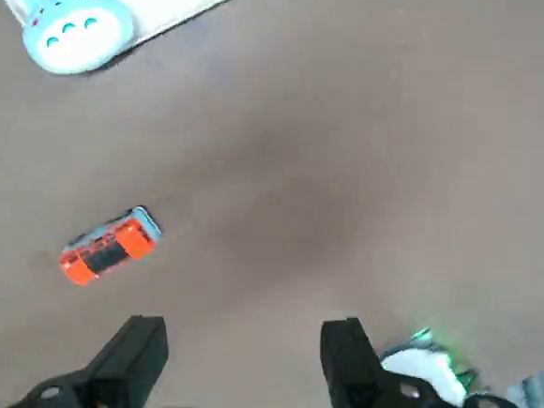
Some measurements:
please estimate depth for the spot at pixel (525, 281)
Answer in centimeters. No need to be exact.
66cm
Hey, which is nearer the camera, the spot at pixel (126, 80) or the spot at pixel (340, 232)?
the spot at pixel (126, 80)
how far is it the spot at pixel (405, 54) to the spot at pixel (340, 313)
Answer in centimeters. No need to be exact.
41cm
